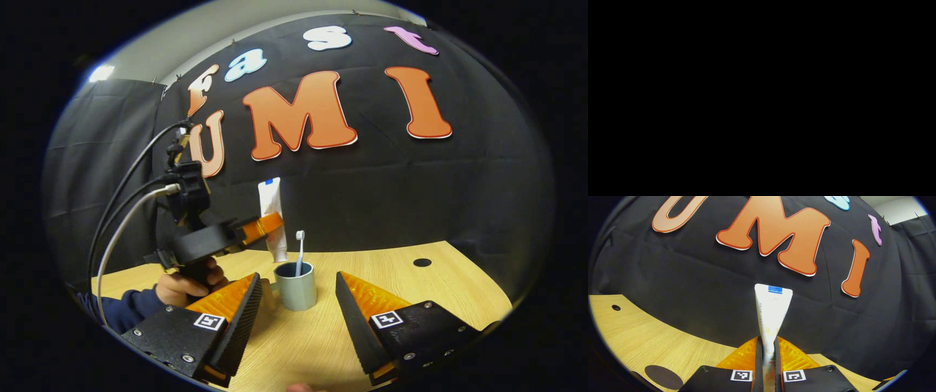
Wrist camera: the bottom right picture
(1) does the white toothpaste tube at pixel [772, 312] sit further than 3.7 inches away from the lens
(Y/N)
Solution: Y
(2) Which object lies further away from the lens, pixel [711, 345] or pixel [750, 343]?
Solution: pixel [711, 345]
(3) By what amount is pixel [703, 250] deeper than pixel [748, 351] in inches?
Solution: 9.8
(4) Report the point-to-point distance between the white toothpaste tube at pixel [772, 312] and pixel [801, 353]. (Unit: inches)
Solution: 2.3
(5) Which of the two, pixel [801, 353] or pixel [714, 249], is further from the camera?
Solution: pixel [714, 249]
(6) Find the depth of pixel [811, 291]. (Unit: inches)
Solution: 17.6
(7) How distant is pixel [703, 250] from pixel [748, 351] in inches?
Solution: 15.2
